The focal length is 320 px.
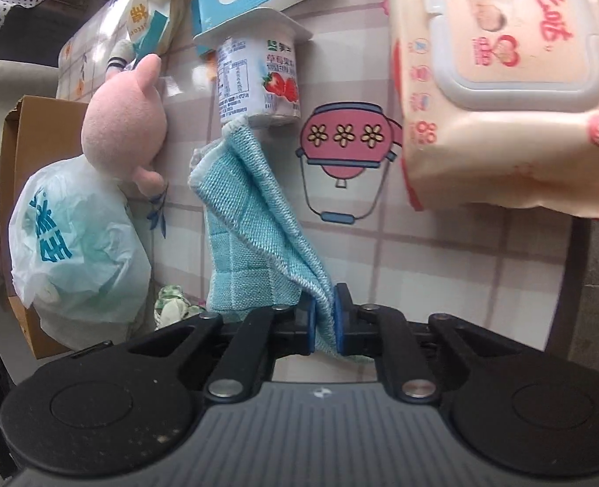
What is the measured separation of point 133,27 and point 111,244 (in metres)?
0.200

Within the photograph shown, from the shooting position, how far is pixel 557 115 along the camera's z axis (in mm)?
91

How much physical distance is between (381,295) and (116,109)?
237 mm

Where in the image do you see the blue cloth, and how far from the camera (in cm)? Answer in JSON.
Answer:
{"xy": [252, 228], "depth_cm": 12.5}

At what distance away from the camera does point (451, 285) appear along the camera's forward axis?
0.172 metres

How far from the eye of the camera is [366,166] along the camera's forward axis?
0.619ft

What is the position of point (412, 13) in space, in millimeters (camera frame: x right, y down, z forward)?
(50, -104, 117)

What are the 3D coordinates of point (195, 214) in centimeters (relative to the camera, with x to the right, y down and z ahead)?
(-8.7, -2.3, 26.6)

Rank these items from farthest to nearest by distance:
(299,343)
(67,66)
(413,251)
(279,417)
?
(67,66) > (413,251) > (299,343) > (279,417)

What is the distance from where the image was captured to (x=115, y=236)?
0.865 feet

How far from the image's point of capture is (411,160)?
134 millimetres

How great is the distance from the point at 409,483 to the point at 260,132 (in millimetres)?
222

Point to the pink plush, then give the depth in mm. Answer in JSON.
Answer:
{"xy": [124, 132], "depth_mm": 223}

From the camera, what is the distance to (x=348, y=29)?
0.180 m

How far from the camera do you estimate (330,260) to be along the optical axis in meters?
0.209

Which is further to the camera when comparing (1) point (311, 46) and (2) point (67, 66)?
(2) point (67, 66)

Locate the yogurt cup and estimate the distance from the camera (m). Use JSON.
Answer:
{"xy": [258, 78], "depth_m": 0.164}

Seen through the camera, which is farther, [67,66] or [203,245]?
[67,66]

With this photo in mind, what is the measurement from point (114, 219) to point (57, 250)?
0.204ft

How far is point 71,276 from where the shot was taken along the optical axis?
0.226 m
